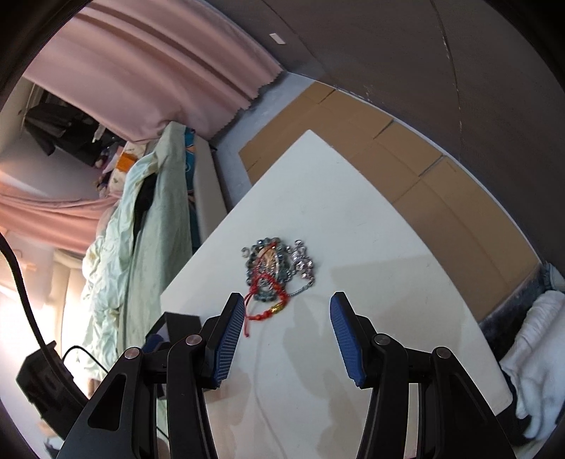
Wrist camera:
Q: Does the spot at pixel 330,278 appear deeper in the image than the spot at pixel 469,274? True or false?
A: False.
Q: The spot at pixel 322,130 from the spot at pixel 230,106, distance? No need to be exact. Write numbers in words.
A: Eighty-nine centimetres.
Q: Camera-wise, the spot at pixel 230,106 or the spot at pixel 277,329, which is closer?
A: The spot at pixel 277,329.
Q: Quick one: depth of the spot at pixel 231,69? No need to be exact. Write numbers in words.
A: One hundred ten centimetres.
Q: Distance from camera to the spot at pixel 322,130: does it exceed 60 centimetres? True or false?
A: True.
